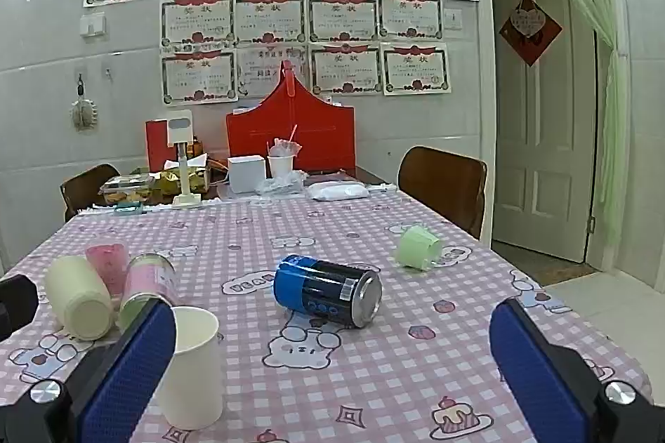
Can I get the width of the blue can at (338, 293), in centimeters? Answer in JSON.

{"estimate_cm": 6.0}

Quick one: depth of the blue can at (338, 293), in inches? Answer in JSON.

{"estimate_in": 17.8}

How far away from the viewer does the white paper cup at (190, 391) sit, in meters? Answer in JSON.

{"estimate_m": 0.290}

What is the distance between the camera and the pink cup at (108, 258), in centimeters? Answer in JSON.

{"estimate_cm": 52.9}

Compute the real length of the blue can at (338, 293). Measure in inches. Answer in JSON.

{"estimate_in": 4.8}

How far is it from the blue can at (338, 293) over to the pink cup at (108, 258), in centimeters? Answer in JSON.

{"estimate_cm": 32.0}

